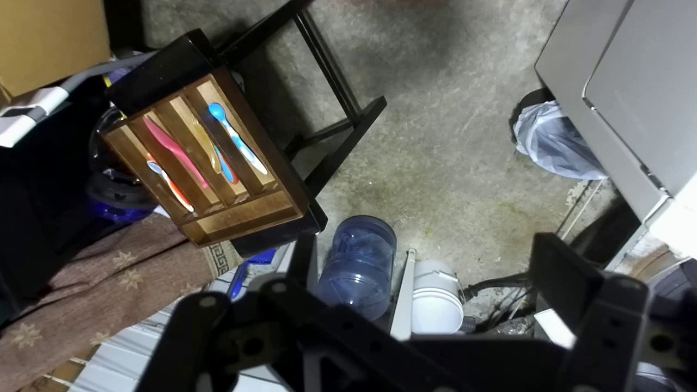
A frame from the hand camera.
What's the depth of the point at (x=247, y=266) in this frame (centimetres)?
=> 177.7
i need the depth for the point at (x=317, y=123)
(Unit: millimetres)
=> 1480
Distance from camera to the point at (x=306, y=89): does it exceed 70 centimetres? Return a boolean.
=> True
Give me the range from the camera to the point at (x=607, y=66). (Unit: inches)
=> 31.5
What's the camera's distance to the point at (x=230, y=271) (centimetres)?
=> 174.0
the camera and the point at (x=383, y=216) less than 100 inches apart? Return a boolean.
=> True
